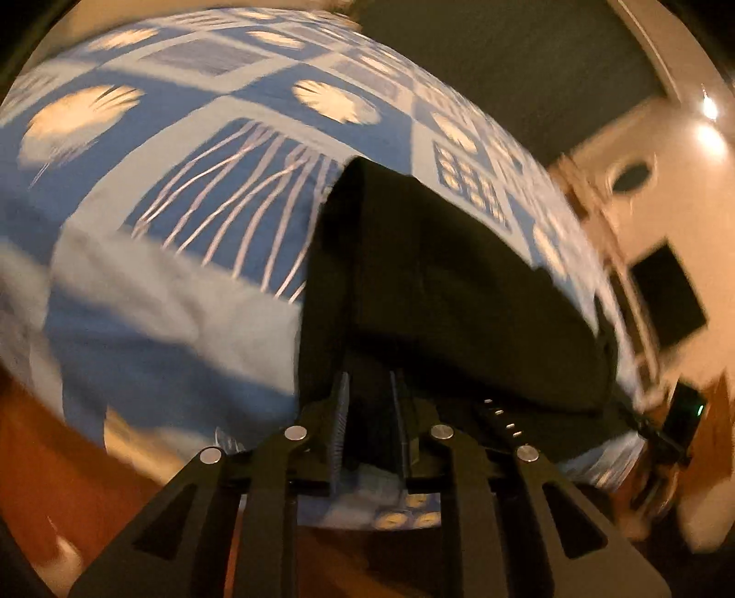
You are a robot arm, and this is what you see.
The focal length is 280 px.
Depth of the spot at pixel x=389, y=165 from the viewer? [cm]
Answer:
About 30.0 cm from the camera.
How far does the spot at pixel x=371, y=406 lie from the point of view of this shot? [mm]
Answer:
Depth: 139 mm.
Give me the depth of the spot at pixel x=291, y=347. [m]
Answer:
0.146 m.
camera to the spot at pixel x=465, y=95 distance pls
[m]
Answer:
2.178 m from the camera.
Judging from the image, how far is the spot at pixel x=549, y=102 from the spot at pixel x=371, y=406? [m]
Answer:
About 3.535 m, straight-line.
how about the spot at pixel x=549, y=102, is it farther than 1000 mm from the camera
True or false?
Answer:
true
